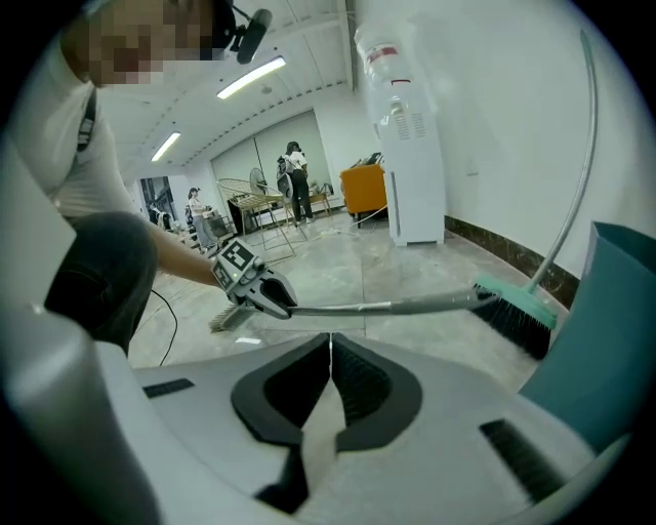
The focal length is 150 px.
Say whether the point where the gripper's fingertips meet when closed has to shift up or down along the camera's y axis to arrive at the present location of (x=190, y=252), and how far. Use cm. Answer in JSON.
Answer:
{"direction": "up", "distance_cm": 6.6}

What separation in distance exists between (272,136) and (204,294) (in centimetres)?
410.9

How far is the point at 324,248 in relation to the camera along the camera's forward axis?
1.099 meters

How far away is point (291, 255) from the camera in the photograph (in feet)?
3.640

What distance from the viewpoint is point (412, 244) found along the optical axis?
31.99 inches

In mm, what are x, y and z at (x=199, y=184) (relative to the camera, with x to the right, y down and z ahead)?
(-4112, -2367, 3819)

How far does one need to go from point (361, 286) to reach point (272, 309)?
364 millimetres

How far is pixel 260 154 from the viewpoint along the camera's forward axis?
3.412m

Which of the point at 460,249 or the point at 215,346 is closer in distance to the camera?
the point at 215,346

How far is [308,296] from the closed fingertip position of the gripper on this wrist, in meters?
0.500

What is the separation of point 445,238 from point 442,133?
0.629 metres

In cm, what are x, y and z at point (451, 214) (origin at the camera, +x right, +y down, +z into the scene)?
(77.6, -27.8, 82.3)

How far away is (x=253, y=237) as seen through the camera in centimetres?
275.3

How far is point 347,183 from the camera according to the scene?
128.4cm

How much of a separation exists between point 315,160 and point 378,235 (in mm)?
3135

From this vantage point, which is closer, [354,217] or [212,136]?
[354,217]

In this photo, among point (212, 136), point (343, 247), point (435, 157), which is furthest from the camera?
point (212, 136)

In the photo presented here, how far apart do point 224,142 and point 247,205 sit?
4.298 meters

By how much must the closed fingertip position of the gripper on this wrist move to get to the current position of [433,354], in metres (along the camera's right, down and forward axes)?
(0.235, 0.157, 0.167)

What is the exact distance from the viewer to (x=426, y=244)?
2.538ft

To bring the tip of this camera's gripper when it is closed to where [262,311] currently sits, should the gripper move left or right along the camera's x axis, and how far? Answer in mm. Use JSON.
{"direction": "left", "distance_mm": 132}

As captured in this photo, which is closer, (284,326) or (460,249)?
(284,326)

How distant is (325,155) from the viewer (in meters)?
3.160

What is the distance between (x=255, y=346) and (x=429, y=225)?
91.7 cm

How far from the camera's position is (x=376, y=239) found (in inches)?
40.39

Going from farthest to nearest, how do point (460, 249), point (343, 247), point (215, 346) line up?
point (343, 247) → point (460, 249) → point (215, 346)

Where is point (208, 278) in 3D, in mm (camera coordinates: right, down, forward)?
(-266, 44, 293)
